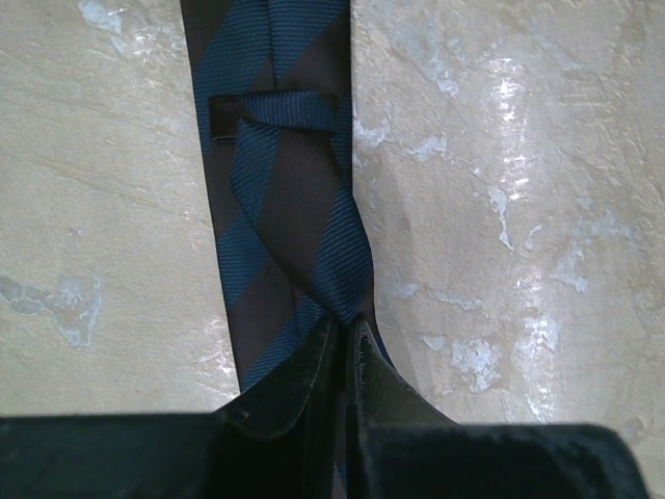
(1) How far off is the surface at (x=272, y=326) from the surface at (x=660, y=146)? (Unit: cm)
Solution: 16.6 centimeters
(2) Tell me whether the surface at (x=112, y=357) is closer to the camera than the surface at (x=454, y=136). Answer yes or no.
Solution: no
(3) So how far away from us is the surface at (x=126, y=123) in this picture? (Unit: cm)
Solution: 17.5 centimeters
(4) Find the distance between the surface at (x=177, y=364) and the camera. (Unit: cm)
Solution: 19.2 centimeters
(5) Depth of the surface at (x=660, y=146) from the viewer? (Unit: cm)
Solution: 16.1 centimeters
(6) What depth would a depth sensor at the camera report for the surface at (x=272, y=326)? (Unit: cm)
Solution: 18.0 centimeters
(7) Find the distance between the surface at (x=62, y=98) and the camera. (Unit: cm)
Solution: 17.5 centimeters
